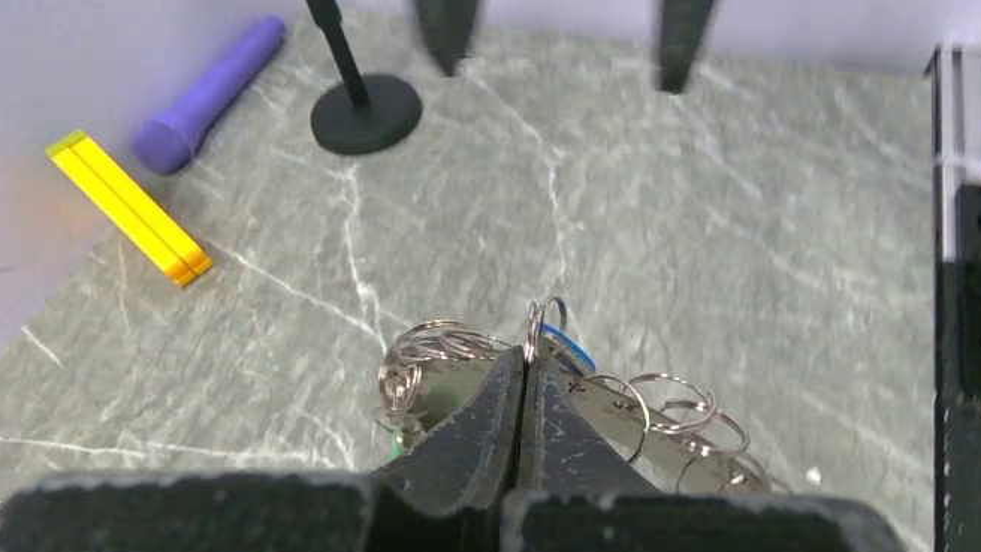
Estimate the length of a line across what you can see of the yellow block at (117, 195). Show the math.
Actual span ≈ 14.8 cm
Endpoints: (61, 139), (198, 276)
Span in the image = sqrt((198 - 61)^2 + (276 - 139)^2) = 194 px
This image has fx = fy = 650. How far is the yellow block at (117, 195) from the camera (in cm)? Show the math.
Depth = focal length * actual span / span in the image = 650 * 14.8 / 194 = 49.6 cm
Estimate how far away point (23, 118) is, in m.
0.510
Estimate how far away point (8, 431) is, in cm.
48.2
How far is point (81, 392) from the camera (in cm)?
49.6
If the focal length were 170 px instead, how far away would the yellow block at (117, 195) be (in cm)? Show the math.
Depth = focal length * actual span / span in the image = 170 * 14.8 / 194 = 13.0 cm
